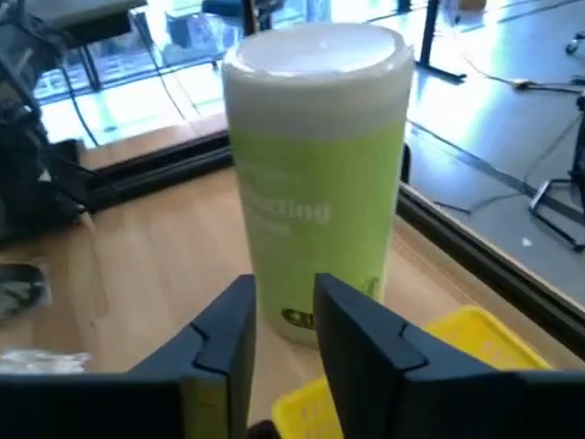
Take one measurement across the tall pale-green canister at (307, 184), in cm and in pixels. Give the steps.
True size ≈ 9.4 cm
Edges: (238, 184), (397, 184)
Apparent size = 397 - 238 = 159 px
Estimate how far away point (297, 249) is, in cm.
24.5
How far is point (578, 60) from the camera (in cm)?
275.7
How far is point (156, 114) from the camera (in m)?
2.70
